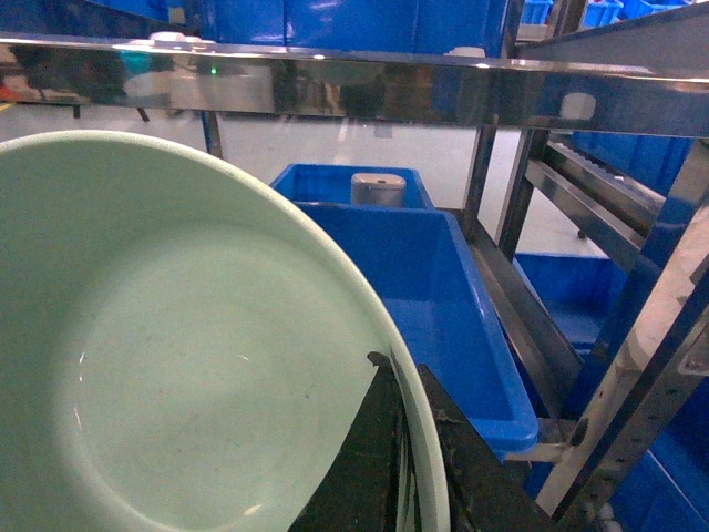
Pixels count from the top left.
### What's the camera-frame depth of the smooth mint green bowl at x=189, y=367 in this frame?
0.112m

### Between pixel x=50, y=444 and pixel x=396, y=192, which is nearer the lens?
Pixel x=50, y=444

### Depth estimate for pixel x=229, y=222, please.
0.096m

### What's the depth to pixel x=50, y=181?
0.082m

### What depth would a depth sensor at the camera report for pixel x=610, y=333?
0.476m

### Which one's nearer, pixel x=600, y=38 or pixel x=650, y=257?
Pixel x=650, y=257

